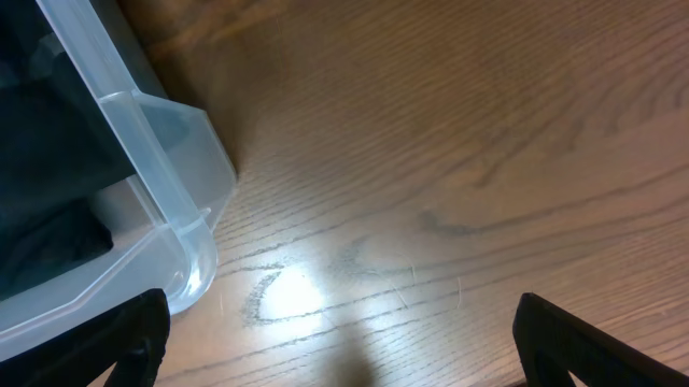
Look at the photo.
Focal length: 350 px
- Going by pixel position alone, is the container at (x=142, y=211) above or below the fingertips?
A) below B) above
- B
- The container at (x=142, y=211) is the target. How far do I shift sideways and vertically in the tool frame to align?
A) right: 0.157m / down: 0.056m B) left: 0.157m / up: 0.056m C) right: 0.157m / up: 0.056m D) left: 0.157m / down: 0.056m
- D
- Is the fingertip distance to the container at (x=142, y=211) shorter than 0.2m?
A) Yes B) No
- B
